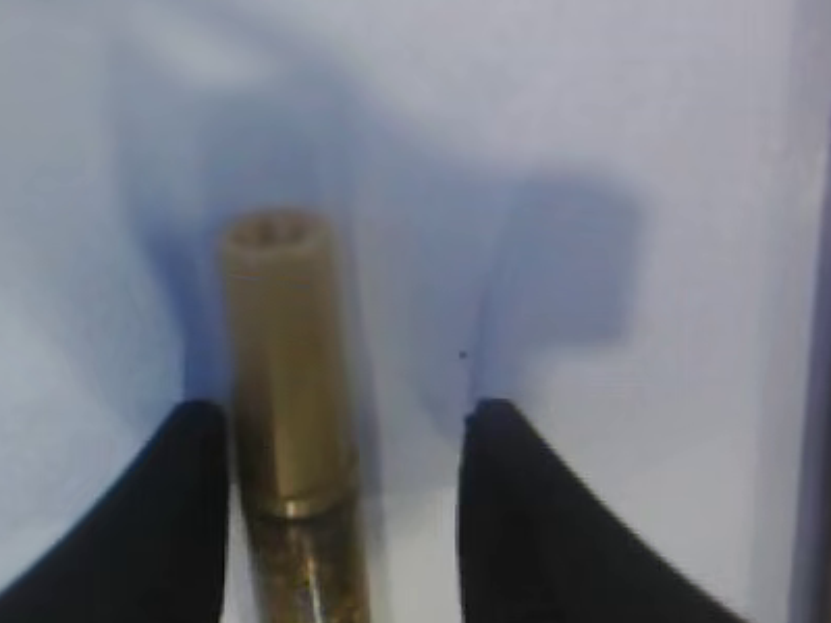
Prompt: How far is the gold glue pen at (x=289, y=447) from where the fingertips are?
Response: Close to 1.1 centimetres.

